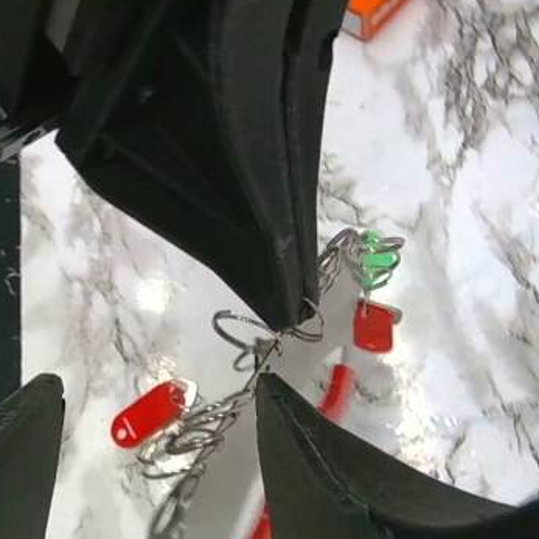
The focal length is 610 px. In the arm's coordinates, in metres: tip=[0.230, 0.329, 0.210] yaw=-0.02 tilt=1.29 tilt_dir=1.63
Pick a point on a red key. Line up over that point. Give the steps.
Red key: at (162, 406)
Going straight down, the gripper lands at: (260, 485)
Gap right in the picture ≈ -0.053 m
Gap up in the picture ≈ 0.045 m
Picture right, in the arm's axes = (cos(yaw), sin(yaw)) = (cos(-0.02), sin(-0.02)) = (1.000, -0.020)
Picture up, in the arm's axes = (-sin(yaw), cos(yaw)) = (0.020, 1.000)
Move = gap right * picture right + gap up * picture up = -0.053 * (1.000, -0.020) + 0.045 * (0.020, 1.000) = (-0.052, 0.046) m
New position = tip + move = (0.230, 0.329) + (-0.052, 0.046) = (0.178, 0.375) m
Length of the move = sqrt((-0.052)^2 + 0.046^2) = 0.069 m
Already lined up (within 0.02 m)? 0.069 >= 0.02, so no
